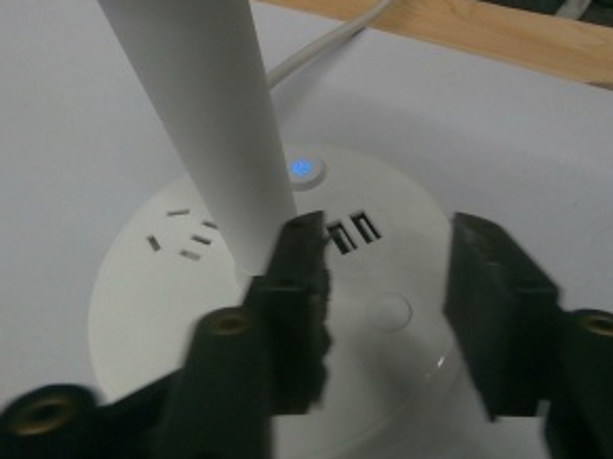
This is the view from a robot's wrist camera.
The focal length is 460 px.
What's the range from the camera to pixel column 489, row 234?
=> roughly 8.8 cm
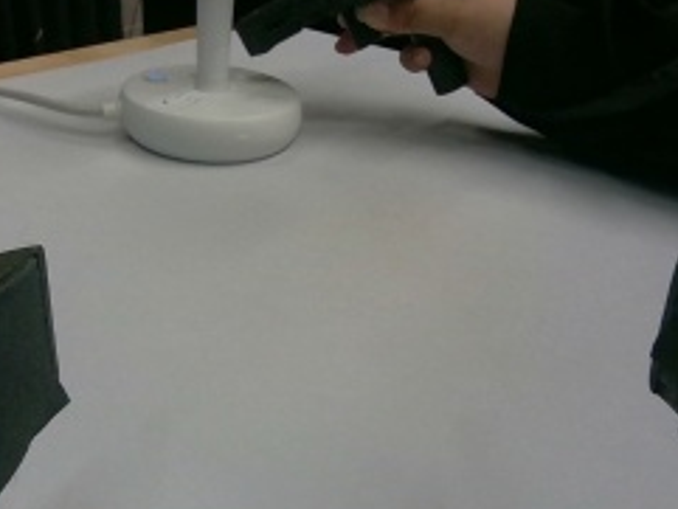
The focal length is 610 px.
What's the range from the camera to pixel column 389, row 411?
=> roughly 21.2 cm
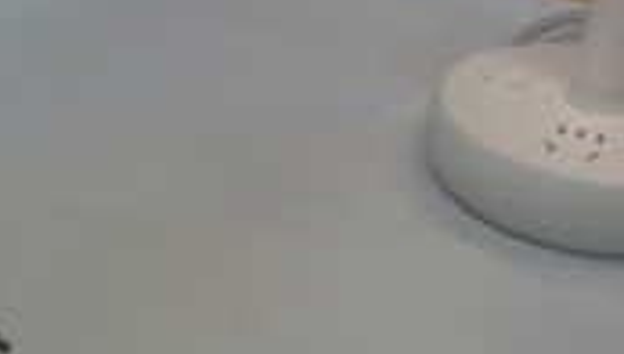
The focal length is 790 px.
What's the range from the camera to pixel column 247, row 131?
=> roughly 32.6 cm
